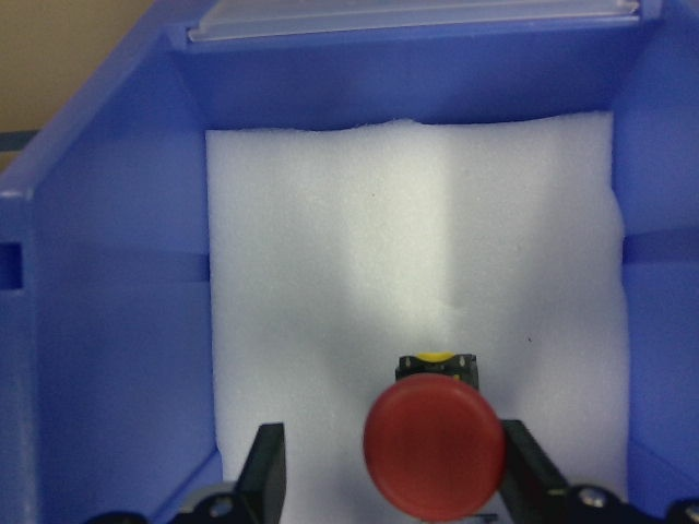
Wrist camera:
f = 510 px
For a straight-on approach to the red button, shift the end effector 1.1 cm to the right and 1.1 cm up.
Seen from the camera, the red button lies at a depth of 14.5 cm.
